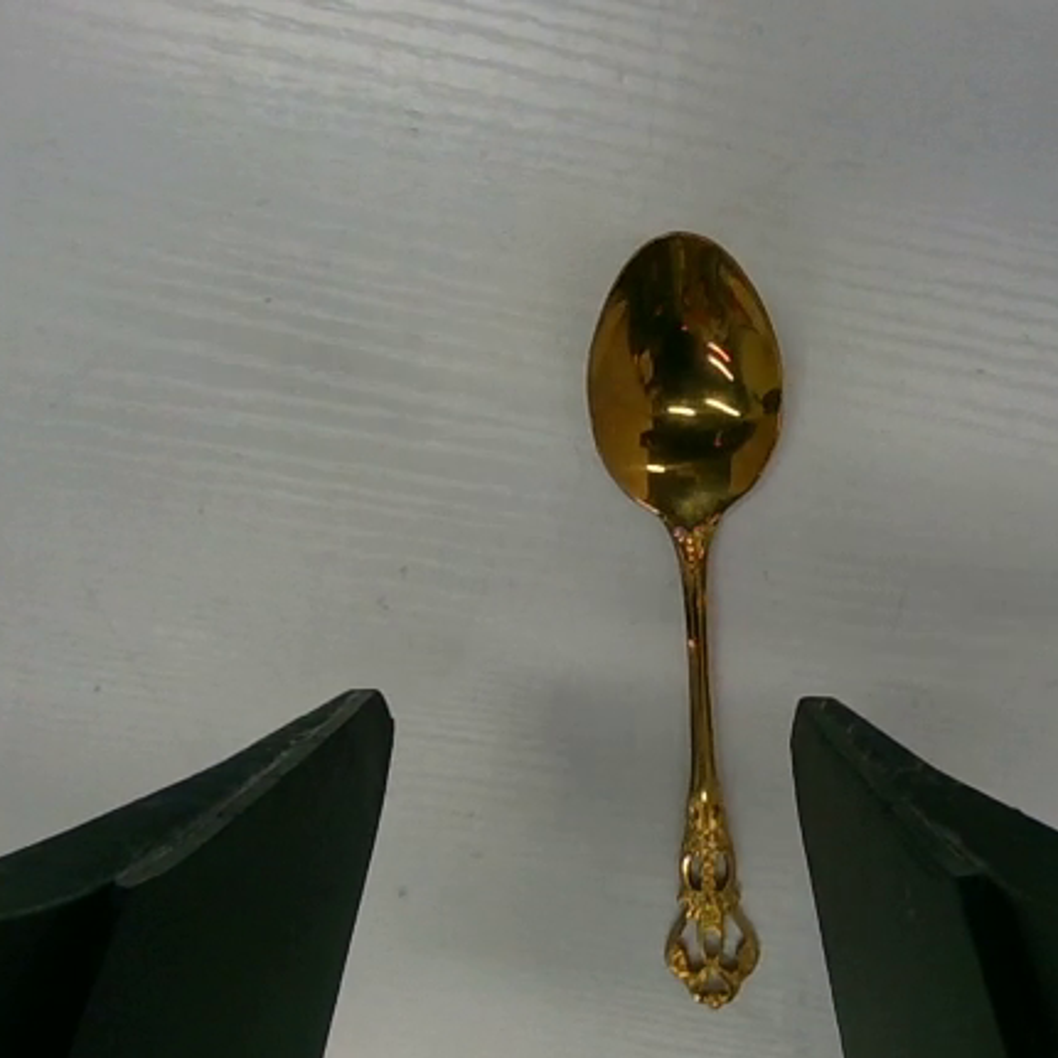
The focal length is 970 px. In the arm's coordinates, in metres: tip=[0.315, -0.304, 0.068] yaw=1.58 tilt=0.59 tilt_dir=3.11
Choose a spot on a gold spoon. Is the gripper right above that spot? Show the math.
Gold spoon: at (687, 367)
Where the gripper would land: (591, 626)
Error right in the image ≈ 0.015 m
Error up in the image ≈ 0.052 m
Image right, in the arm's axes = (cos(yaw), sin(yaw)) = (cos(1.58), sin(1.58)) = (-0.009, 1.000)
Image up, in the arm's axes = (-sin(yaw), cos(yaw)) = (-1.000, -0.009)
Move = error right × image right + error up × image up = 0.015 × (-0.009, 1.000) + 0.052 × (-1.000, -0.009) = (-0.052, 0.015) m
Goal = tip + move = (0.315, -0.304) + (-0.052, 0.015) = (0.263, -0.289) m
Length of the move = √((-0.052)² + 0.015²) = 0.054 m
Lined up (within 0.02 m)? 0.054 ≥ 0.02, so no
